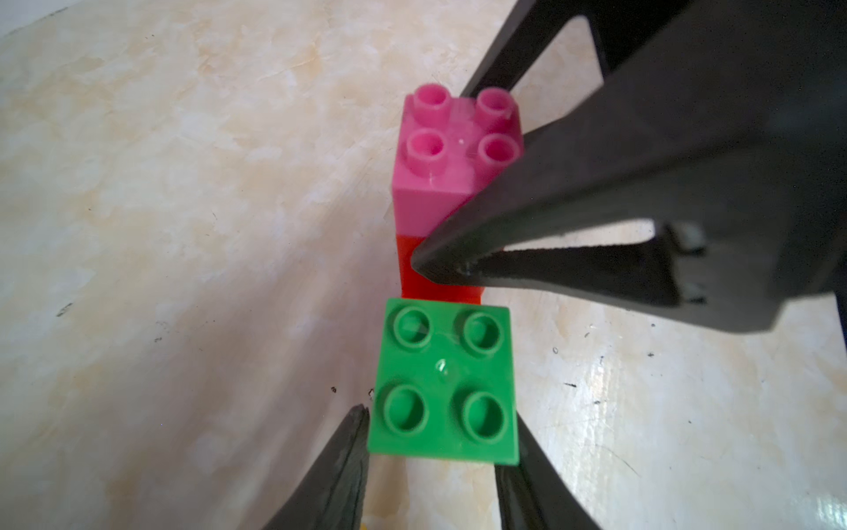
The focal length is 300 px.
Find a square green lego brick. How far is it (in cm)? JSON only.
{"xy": [445, 413], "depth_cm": 6.3}
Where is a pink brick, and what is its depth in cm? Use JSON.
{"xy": [460, 142], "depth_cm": 7.3}
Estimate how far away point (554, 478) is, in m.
0.065
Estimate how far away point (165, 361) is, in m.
0.153
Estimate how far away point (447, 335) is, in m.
0.069
